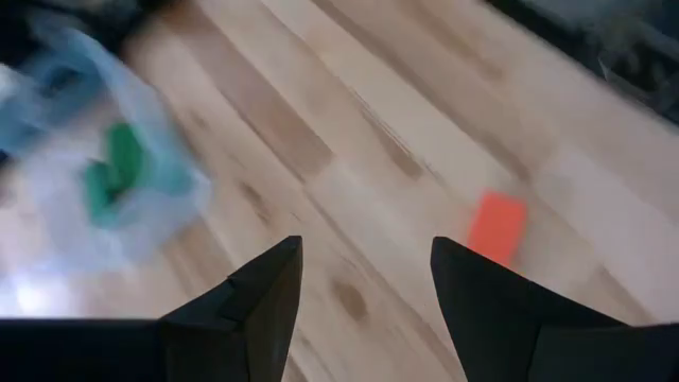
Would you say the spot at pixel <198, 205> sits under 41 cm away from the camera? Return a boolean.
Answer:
true
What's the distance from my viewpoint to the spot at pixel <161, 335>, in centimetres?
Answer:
roughly 3.4 cm
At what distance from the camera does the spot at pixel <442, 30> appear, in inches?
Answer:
roughly 11.8 in
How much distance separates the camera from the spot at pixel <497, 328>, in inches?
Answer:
roughly 2.8 in
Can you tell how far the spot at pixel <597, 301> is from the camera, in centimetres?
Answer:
roughly 21.7 cm
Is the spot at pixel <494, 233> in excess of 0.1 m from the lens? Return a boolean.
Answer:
true
